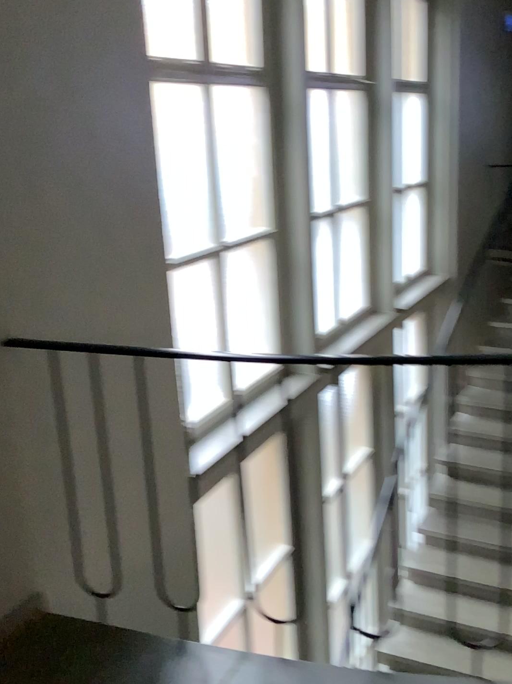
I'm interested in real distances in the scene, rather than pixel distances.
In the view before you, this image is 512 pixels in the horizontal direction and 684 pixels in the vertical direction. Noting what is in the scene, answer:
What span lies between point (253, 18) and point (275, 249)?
4.25 ft

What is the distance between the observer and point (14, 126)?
2274mm

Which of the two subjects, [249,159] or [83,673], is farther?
[249,159]

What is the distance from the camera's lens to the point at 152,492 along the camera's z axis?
3068 millimetres

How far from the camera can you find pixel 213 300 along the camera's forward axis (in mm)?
3982

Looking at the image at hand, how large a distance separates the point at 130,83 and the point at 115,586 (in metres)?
1.89

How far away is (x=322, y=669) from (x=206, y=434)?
5.91 feet

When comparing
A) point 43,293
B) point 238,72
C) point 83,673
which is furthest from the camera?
point 238,72

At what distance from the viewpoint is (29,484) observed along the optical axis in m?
2.47

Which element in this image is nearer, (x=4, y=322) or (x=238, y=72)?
(x=4, y=322)

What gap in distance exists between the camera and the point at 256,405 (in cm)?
414

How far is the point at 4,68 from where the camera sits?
2.21 metres

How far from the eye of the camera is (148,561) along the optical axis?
123 inches

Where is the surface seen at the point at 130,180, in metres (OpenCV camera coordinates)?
(-0.47, -0.60, 2.84)

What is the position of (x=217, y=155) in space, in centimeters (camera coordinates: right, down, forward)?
(-20, -94, 386)

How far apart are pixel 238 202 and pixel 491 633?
2671mm

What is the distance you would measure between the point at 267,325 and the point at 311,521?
4.37 feet

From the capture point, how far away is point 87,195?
8.57ft

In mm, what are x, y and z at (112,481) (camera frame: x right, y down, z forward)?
(-530, 514, 2833)

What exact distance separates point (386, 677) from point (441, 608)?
24cm

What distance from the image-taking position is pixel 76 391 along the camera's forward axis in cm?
263

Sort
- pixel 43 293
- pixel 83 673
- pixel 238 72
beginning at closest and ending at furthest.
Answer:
pixel 83 673 < pixel 43 293 < pixel 238 72
